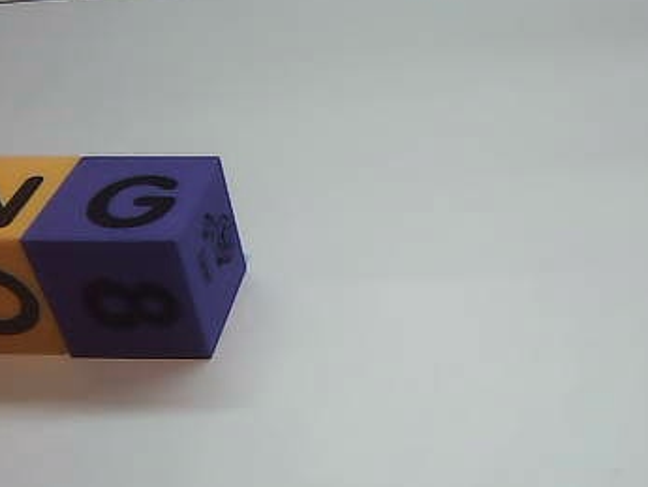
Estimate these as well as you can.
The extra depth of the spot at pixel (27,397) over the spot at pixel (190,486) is 1.6 inches.
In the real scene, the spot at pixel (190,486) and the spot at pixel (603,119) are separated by 10.3 inches, point to point.
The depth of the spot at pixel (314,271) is 13.1 inches.
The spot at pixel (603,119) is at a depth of 15.8 inches.
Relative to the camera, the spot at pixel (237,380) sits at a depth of 11.3 inches.
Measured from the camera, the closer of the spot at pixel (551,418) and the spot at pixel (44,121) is the spot at pixel (551,418).
